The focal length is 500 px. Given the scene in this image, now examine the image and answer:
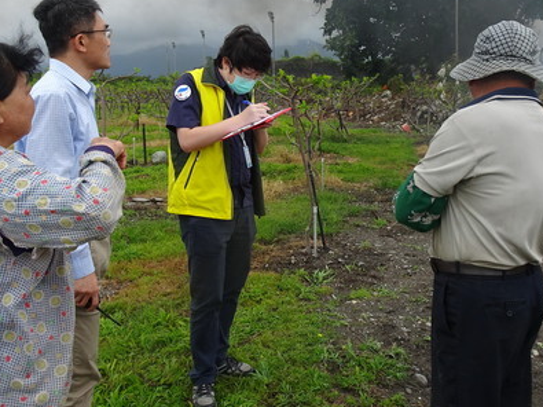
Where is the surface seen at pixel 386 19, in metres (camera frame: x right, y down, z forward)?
(6.30, -10.00, 26.41)

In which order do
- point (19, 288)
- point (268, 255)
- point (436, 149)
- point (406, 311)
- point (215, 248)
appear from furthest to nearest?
point (268, 255), point (406, 311), point (215, 248), point (436, 149), point (19, 288)

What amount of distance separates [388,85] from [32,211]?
2559 centimetres

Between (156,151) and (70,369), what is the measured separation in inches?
458

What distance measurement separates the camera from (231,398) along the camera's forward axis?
9.74ft

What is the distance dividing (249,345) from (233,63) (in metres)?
1.97

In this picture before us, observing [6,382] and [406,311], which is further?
[406,311]

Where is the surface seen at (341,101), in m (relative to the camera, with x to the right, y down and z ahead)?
(2.12, -3.08, 14.83)

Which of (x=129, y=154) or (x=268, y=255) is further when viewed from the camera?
(x=129, y=154)

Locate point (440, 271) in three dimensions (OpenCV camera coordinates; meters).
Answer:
(0.64, 0.26, 1.88)

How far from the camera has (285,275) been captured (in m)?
4.84

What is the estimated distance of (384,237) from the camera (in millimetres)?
5987

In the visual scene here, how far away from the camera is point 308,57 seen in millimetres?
35576

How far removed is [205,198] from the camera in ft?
8.40

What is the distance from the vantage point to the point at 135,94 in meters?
18.0

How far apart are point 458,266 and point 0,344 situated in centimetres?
145

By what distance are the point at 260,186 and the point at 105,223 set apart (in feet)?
5.35

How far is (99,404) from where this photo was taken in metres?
2.98

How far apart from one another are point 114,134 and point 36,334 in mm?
15057

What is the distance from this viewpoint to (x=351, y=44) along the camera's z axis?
26527mm

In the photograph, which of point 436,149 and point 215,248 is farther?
point 215,248

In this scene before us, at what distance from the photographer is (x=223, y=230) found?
2.63 meters

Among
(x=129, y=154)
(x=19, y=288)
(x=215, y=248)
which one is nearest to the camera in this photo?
(x=19, y=288)
